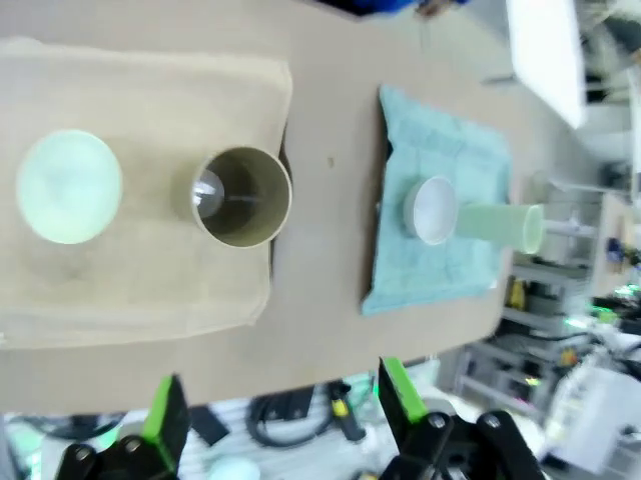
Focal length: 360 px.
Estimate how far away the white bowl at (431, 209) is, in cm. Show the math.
True size ≈ 11.4 cm
Edge pixels: (430, 178), (430, 244)
Apparent size = 244 - 178 = 66 px
Distance = focal length × true size / apparent size = 360 × 11.4 / 66 = 62.2 cm
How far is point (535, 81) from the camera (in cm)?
83.8
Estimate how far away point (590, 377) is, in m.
1.688
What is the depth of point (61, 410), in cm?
36.8
